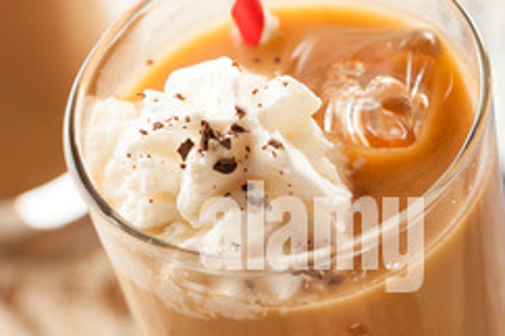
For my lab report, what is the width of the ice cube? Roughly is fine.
3 centimeters
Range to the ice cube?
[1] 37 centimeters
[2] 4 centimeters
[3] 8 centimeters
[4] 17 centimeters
1
